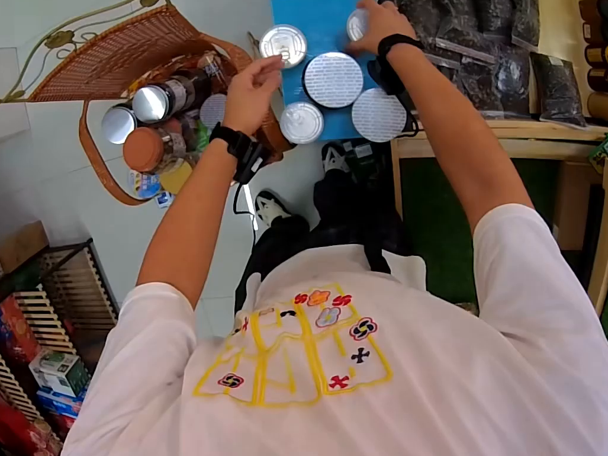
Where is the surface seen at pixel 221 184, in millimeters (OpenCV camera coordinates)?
(-111, -59, 482)

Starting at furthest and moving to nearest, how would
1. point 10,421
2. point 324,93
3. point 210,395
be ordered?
point 10,421
point 324,93
point 210,395

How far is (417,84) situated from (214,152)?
0.292 m

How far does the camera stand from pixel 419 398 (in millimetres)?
215

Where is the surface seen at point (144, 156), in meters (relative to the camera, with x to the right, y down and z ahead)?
(-0.338, -0.159, 0.717)

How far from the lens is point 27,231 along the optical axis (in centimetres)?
157.0

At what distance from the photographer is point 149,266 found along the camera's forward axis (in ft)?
1.378

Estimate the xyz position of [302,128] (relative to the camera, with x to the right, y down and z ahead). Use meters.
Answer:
(-0.002, -0.202, 0.722)

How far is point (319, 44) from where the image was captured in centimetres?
74.6

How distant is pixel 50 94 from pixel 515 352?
958 mm

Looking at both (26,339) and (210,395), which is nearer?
(210,395)

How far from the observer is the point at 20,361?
132.7cm

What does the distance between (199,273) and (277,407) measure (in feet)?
0.789

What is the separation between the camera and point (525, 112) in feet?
2.675

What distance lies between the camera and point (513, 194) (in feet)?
1.112

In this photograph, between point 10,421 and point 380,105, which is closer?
point 380,105

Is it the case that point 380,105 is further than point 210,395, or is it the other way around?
point 380,105

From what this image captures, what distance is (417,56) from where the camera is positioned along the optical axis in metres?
0.463

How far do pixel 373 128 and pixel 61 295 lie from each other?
6.749 feet

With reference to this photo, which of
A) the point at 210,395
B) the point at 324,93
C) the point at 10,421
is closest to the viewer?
the point at 210,395

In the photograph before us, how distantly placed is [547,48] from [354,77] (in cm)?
70.8

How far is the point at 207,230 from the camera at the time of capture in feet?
1.510

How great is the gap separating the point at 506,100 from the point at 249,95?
67.5 cm
